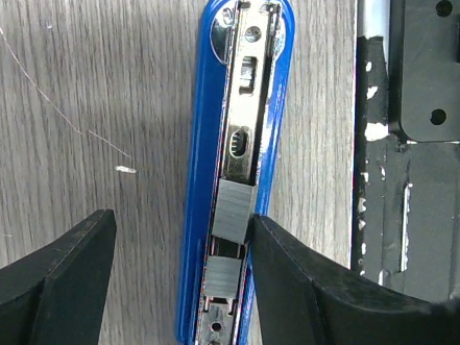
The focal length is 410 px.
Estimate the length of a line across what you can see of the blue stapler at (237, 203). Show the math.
True size ≈ 3.3 cm
Edges: (187, 197), (267, 207)
Size in the image = √((267 - 187)² + (207 - 197)²) = 81 px
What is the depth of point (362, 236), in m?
0.176
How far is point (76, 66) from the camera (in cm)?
16.7
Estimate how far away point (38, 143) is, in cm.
17.3
